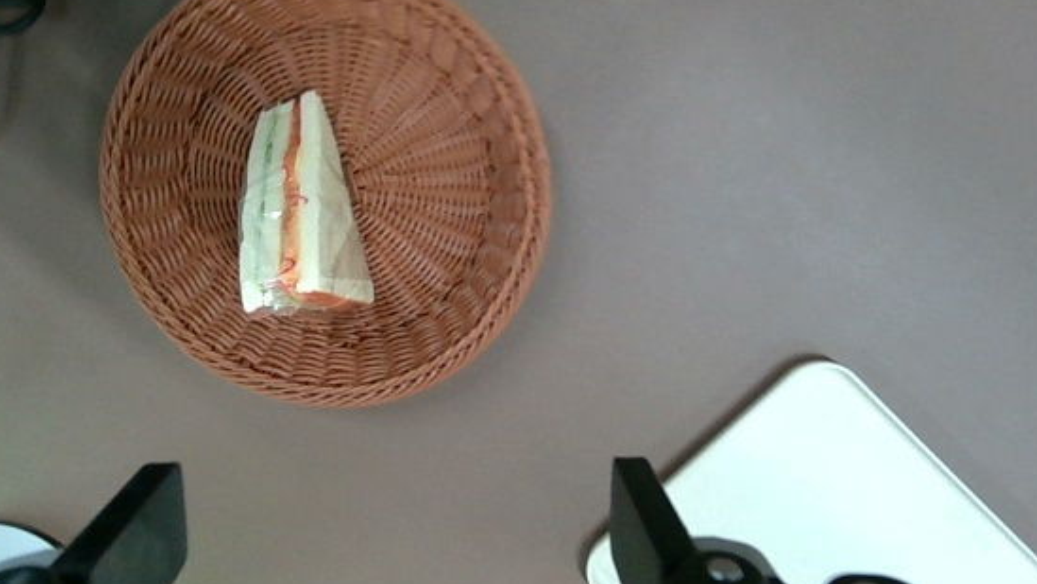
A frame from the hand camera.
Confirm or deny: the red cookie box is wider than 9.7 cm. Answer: Not in this picture.
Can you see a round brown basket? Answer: Yes.
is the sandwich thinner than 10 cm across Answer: Yes.
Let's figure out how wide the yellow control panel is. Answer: Can't see any yellow control panel.
